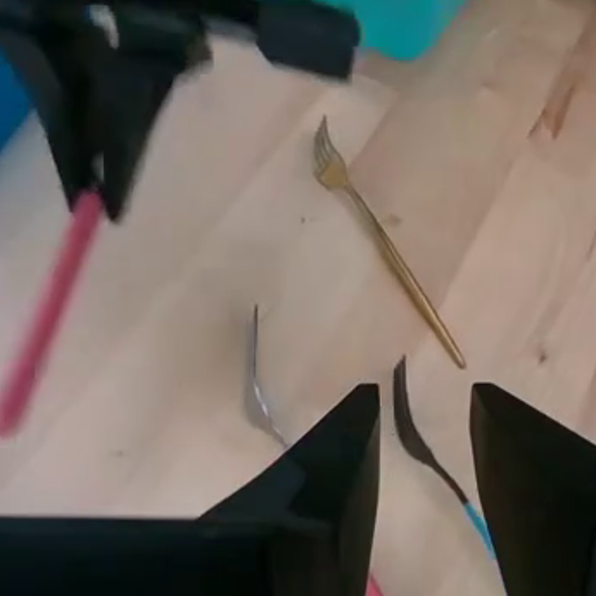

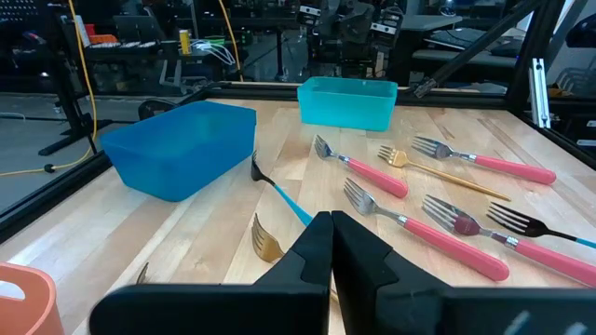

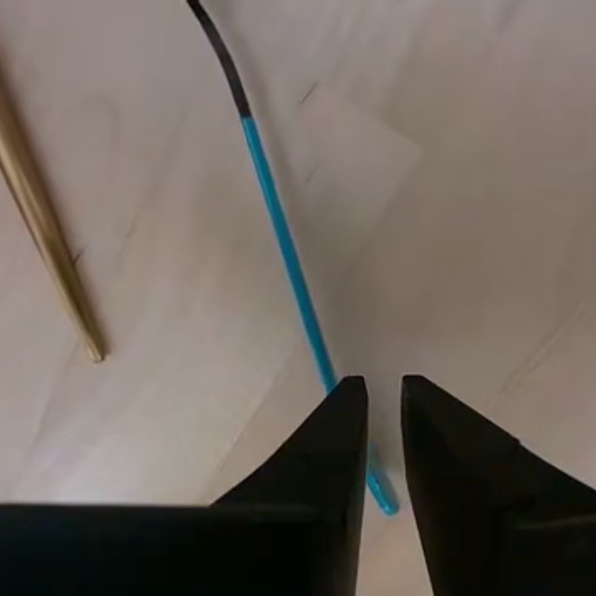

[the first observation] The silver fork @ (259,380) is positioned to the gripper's left.
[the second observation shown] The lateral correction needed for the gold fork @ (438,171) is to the right.
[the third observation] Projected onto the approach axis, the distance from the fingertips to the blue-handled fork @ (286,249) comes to 2 centimeters.
